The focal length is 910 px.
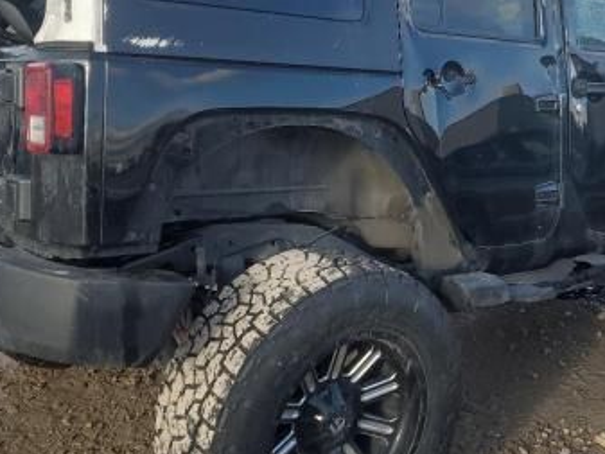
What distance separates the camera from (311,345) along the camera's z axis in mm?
2622

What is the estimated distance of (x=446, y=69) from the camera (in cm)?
314

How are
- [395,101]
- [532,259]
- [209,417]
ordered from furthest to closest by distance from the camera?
[532,259] → [395,101] → [209,417]

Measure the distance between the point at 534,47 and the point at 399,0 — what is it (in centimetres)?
69

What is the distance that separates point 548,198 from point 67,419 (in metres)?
2.08

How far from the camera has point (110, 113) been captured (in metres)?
2.45

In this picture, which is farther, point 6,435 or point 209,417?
point 6,435

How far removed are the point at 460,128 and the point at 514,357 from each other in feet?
5.33

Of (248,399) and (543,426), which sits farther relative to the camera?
(543,426)

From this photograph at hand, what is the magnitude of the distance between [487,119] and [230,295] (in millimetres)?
1184

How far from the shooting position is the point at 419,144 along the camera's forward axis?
3050 millimetres

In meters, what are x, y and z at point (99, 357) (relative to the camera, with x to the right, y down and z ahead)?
(-0.53, 0.34, 2.49)

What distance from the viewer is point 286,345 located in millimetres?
2577

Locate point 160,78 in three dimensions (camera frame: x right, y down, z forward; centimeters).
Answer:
(-39, -41, 252)

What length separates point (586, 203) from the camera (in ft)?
12.0

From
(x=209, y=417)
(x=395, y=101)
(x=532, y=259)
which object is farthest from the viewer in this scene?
(x=532, y=259)

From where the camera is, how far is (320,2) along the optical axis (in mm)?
2866

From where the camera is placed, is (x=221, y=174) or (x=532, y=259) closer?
(x=221, y=174)

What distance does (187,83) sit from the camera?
8.38ft

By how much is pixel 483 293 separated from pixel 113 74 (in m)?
1.47

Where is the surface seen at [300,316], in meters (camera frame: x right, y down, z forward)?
(0.00, 0.25, 2.60)

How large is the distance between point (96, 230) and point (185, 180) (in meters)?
0.38

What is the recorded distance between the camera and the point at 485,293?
315 centimetres
